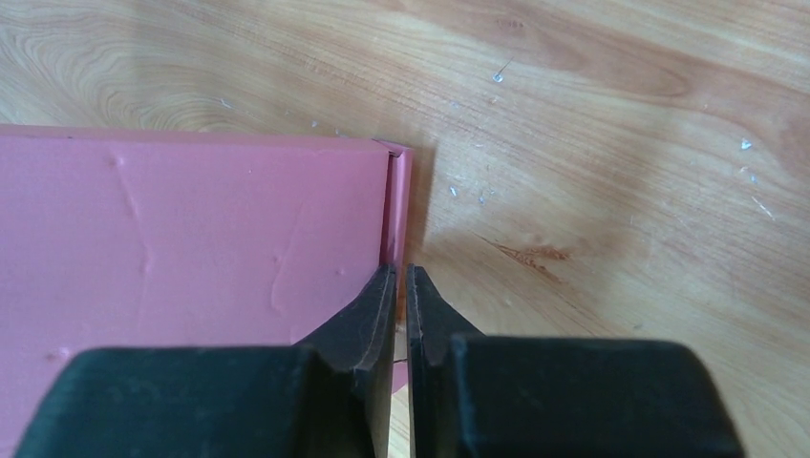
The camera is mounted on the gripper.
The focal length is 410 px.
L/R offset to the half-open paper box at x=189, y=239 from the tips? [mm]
61 to the left
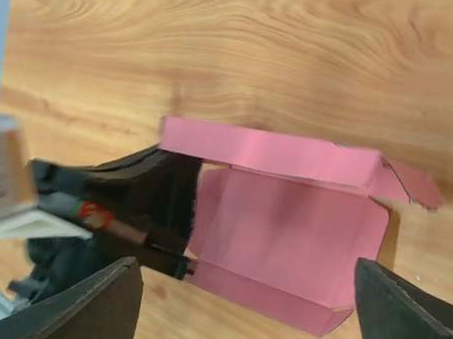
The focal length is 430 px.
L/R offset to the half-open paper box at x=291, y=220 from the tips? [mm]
38 to the right
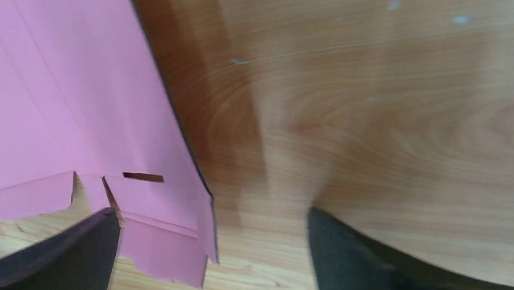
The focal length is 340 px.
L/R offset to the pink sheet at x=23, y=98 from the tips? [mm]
100 to the left
